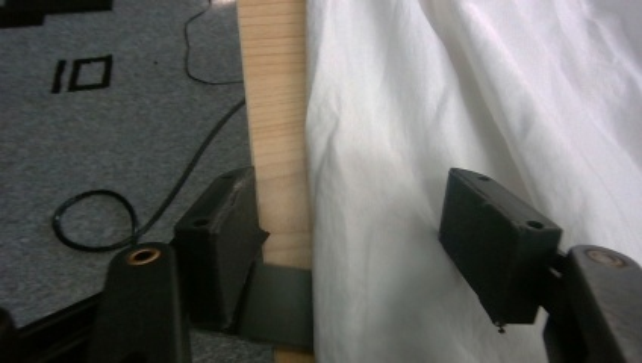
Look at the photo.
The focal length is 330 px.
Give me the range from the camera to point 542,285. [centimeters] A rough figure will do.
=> From the lens, point 542,285 is about 7 cm away.
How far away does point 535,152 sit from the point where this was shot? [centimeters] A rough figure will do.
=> Relative to the camera, point 535,152 sits at a depth of 14 cm.
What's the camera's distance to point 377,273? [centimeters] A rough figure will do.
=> Point 377,273 appears at a camera distance of 11 cm.
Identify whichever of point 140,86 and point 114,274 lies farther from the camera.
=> Comparing point 114,274 and point 140,86, the more distant object is point 140,86.
